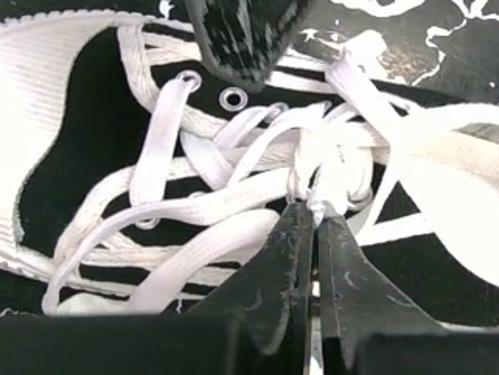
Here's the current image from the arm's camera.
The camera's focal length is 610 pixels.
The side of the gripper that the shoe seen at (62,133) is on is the left.
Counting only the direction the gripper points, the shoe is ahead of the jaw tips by 4 cm.
